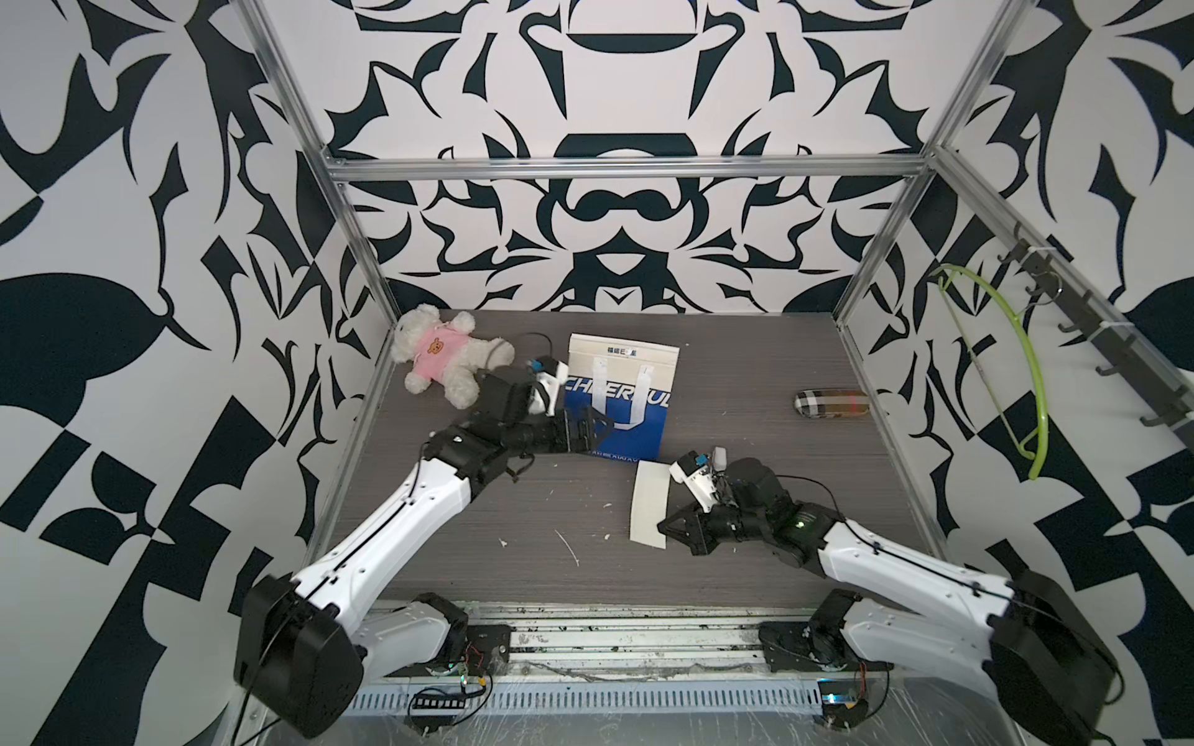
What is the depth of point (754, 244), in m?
1.116
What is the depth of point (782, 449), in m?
0.986
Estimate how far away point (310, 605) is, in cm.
40.6
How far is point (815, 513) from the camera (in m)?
0.625
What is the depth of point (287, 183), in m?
0.880
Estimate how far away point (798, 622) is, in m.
0.768
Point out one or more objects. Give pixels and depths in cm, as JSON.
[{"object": "black electronics board", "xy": [426, 701], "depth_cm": 73.6}, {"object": "electronics board", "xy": [837, 697], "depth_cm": 71.5}, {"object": "green clothes hanger", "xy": [1023, 446], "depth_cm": 71.1}]
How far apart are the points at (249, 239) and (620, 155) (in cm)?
67.0
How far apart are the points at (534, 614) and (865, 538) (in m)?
0.542
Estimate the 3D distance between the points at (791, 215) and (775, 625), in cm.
82.3
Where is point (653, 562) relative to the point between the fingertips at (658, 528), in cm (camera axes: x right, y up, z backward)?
-0.1, -8.2, -5.6
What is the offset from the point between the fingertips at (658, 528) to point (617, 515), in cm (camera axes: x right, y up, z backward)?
-6.3, -1.5, -11.6
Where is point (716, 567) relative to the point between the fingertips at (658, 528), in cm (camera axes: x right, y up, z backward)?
10.9, -8.8, -4.8
